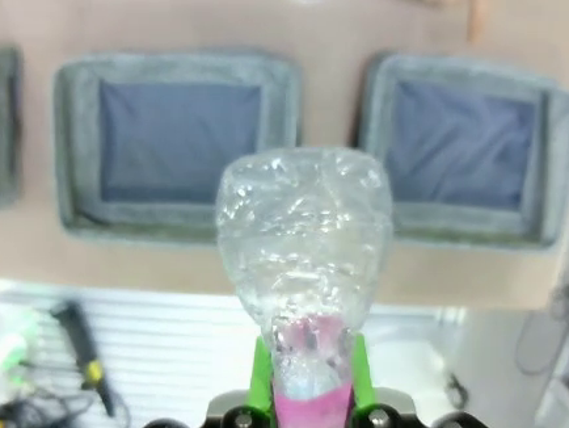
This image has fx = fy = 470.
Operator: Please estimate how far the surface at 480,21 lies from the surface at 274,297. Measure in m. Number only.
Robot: 0.456
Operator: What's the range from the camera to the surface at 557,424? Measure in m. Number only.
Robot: 1.808
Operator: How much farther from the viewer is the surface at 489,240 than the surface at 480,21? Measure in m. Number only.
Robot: 0.147
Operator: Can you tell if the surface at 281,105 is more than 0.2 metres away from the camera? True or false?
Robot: true
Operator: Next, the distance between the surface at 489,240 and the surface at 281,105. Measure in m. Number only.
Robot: 0.323
